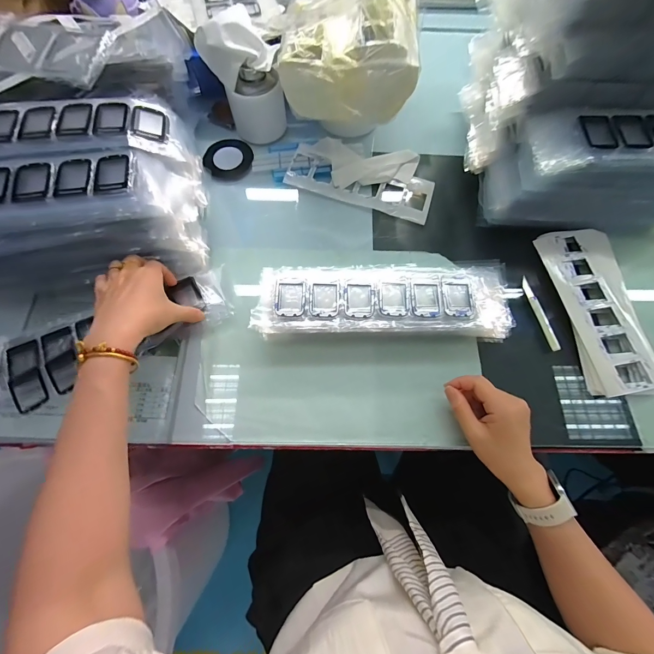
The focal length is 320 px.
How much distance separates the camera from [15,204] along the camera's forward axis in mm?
332

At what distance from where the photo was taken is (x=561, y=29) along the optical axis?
33.2 cm

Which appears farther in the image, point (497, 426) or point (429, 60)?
point (429, 60)

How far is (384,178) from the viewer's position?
1.646 feet

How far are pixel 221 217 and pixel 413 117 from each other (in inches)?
18.07

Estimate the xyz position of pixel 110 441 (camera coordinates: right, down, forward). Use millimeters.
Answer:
(-189, 99, 279)

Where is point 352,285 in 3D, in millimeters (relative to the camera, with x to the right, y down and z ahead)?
(31, -51, 387)

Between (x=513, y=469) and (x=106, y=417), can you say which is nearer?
(x=106, y=417)

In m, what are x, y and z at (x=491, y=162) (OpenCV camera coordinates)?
(0.237, -0.237, 0.447)

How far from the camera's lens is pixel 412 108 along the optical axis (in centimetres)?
63.0

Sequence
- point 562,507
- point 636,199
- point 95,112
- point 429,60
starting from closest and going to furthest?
point 562,507 < point 95,112 < point 636,199 < point 429,60

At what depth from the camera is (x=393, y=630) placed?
23.8cm

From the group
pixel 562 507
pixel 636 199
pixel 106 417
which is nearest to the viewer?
pixel 106 417

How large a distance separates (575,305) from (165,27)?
68.4 centimetres

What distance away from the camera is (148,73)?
0.45 meters

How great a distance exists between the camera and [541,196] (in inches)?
15.91

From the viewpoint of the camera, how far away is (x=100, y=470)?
261 millimetres

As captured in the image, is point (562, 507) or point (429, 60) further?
point (429, 60)

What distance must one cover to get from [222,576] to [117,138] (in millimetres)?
1144

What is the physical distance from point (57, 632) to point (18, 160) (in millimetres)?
443

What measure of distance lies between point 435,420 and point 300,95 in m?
0.45

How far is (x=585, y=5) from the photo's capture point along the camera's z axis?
307mm

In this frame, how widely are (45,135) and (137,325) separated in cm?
26.0
